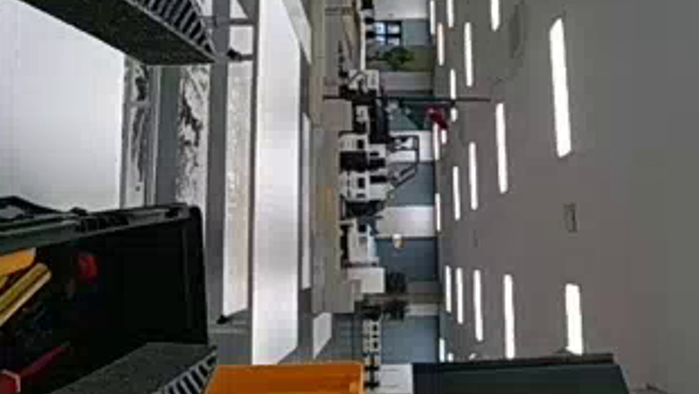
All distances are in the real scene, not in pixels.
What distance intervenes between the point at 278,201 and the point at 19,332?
114.4 centimetres

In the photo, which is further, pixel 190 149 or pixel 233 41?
pixel 233 41

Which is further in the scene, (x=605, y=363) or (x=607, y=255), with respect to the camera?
(x=607, y=255)

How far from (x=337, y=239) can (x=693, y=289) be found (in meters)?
5.234

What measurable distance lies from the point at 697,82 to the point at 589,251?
5.597ft

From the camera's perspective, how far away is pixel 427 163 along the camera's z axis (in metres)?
10.245

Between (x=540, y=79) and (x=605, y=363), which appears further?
(x=540, y=79)

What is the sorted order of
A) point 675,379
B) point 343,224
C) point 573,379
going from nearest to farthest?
point 573,379
point 675,379
point 343,224

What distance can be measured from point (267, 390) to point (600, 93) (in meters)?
3.718

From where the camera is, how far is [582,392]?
1.542 meters

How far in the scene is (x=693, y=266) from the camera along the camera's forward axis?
2.416m

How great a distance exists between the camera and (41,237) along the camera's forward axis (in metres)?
0.314

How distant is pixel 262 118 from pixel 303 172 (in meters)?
4.637

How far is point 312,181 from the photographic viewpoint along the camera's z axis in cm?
674.2

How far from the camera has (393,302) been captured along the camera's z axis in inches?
429.74

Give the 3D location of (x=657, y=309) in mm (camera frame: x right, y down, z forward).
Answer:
(1849, 680, 2761)

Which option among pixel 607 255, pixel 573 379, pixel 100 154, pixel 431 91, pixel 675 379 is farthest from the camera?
pixel 431 91

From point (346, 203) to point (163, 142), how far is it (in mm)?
7166

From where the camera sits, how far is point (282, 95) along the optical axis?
66.30 inches

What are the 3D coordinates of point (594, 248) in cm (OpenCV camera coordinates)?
(191.5, 40.7, 366.0)

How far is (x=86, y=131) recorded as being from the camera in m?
0.605

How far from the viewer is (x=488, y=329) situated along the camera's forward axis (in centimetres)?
734.9

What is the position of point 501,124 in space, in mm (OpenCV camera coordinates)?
(2053, -974, 6440)
